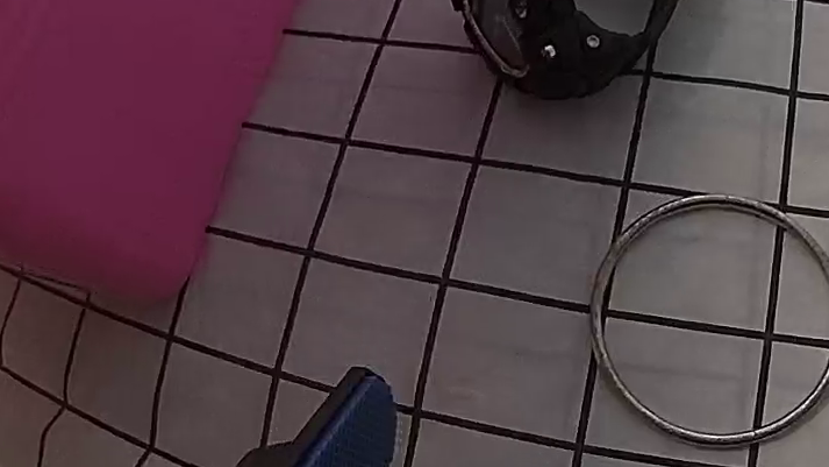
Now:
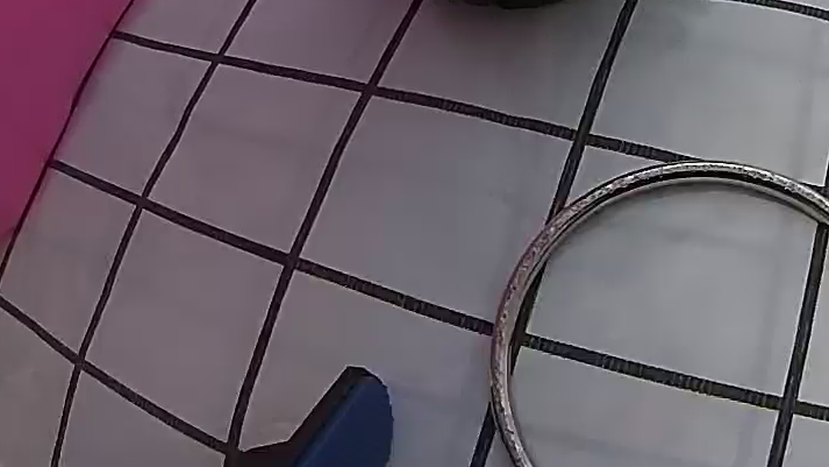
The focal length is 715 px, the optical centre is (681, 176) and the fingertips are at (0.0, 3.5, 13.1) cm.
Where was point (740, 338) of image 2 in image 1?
[736, 299]
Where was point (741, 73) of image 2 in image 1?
[720, 134]
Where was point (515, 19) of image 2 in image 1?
[570, 105]
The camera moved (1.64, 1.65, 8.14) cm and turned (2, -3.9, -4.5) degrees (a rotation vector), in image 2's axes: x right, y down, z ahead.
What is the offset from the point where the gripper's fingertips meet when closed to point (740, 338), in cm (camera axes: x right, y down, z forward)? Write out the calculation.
Same point in image 1: (736, 299)
Lens distortion: small
Without the rotation = (736, 299) rotated by (-2, 3.9, 4.5) degrees = (775, 332)
Parallax in x = 775 - 740 = 35 px
Pixels from centre = 775 - 681 = 94 px
Depth = (focal length * move right - pixels from centre * move ahead) / parallax = (715 * 1.64 - 94 * 8.14) / 35 = (1172.6 - 765.16) / 35 = 407.44 / 35 = 11.6 cm
Right of the camera = (x - centre x) * depth / focal length = (740 - 681) * 11.6 / 715 = 1.0 cm
Down from the camera = (y - centre y) * depth / focal length = (338 - 176) * 11.6 / 715 = 2.6 cm
Offset = (right, down, depth) - fingertips = (1.0, 2.6, 11.6) - (0.0, 3.5, 13.1) = (1.0, -0.9, -1.5) cm
Between the fingers? maybe
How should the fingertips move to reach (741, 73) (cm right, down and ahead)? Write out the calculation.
Same point in image 1: (720, 134)
Lens distortion: small
Without the rotation = (720, 134) rotated by (-2, 3.9, 4.5) degrees = (771, 164)
Parallax in y = 164 - 73 = 91 px
Pixels from centre = 164 - 176 = -12 px
Depth = (focal length * move down - pixels from centre * move ahead) / parallax = (715 * 1.65 - (-12) * 8.14) / 91 = (1179.75 - (-97.68)) / 91 = 1277.43 / 91 = 14.0 cm
Right of the camera = (x - centre x) * depth / focal length = (741 - 681) * 14.0 / 715 = 1.2 cm
Down from the camera = (y - centre y) * depth / focal length = (73 - 176) * 14.0 / 715 = -2.0 cm
Offset = (right, down, depth) - fingertips = (1.2, -2.0, 14.0) - (0.0, 3.5, 13.1) = (1.2, -5.5, 0.9) cm
Between the fingers? no
